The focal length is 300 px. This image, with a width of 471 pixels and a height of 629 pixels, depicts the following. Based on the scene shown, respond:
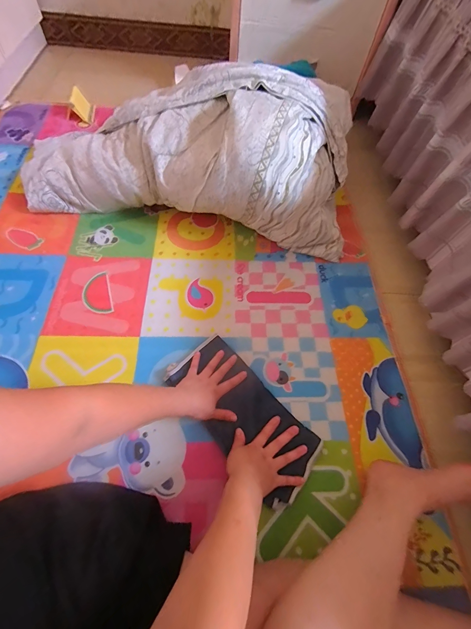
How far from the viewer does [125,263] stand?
0.75 m

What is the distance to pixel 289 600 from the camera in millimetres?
364

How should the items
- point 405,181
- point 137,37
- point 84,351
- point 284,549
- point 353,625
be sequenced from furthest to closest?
point 137,37 → point 405,181 → point 84,351 → point 284,549 → point 353,625

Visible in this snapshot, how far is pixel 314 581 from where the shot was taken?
14.64 inches

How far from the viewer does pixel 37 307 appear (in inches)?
26.68

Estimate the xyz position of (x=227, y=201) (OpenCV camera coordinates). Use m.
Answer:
(-0.018, -0.251, 0.664)

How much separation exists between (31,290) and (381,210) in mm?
959

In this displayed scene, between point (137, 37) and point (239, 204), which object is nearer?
point (239, 204)

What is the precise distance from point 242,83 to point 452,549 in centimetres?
100.2

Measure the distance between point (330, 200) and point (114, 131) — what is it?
0.61 metres

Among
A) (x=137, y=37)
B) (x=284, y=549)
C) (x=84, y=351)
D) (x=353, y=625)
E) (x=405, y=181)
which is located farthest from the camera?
(x=137, y=37)

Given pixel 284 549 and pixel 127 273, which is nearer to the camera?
pixel 284 549

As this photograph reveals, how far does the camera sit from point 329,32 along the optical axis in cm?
91.7

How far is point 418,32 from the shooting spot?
802 millimetres

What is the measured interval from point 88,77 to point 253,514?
5.508 ft

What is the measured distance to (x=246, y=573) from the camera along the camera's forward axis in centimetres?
31.9

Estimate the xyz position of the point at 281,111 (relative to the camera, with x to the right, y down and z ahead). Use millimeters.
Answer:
(93, -416, 611)

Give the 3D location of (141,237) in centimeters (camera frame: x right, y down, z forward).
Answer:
(-24.9, -20.4, 79.2)

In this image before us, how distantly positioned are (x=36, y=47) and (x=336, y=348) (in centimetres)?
163.2

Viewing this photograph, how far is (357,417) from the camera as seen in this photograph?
600 mm

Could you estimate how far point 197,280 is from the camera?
0.74 m

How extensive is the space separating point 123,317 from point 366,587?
0.61 meters

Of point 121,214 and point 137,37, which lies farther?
point 137,37
